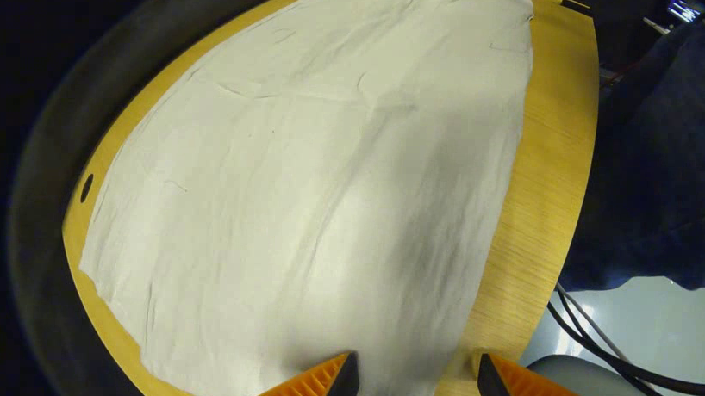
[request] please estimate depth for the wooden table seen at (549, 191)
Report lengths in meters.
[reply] 0.129 m
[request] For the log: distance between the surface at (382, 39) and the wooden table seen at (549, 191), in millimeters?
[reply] 184 mm
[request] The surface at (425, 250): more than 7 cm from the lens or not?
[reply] yes
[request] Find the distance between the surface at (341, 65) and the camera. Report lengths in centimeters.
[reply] 19.3 cm
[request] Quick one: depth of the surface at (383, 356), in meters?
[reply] 0.124 m
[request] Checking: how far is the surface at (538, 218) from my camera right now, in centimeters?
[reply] 12.6 cm
